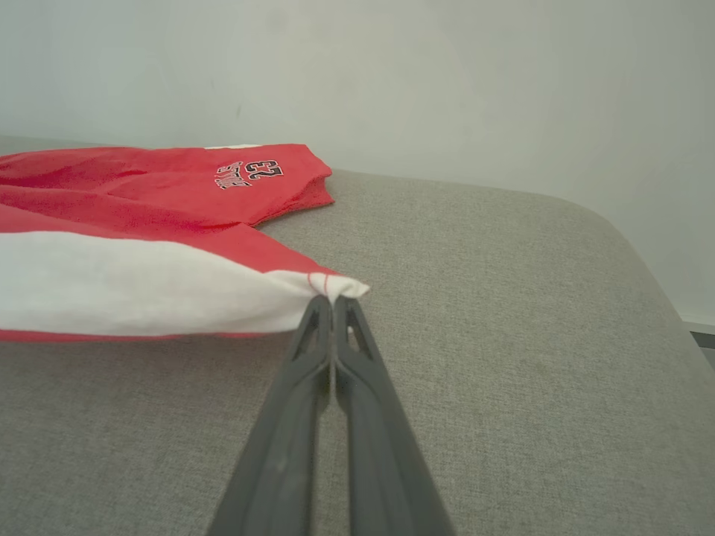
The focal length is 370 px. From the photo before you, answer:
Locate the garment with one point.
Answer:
(94, 224)

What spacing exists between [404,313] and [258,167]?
20.8 cm

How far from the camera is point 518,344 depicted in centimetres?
23.7

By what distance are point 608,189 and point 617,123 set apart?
9.2 cm

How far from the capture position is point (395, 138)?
530mm

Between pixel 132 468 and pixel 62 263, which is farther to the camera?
pixel 132 468

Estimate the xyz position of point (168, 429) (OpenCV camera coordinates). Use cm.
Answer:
(-9.6, 8.2, 17.5)

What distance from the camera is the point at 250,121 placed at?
0.544 meters

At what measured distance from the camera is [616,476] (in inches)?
6.98

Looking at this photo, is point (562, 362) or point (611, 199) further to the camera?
point (611, 199)

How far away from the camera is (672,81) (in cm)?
44.3

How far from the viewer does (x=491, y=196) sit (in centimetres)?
40.3

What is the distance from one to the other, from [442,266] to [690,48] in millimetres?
422

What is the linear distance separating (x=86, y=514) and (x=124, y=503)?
1.6cm

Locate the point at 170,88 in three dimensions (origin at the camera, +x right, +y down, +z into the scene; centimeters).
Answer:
(-26.8, -25.9, 53.1)

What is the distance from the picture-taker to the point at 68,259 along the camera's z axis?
132 mm

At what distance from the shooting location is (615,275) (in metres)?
0.320

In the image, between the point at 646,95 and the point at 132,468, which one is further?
the point at 646,95
